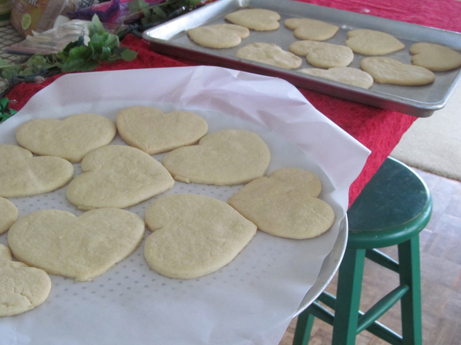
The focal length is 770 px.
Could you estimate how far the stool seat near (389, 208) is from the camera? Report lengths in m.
1.763 meters
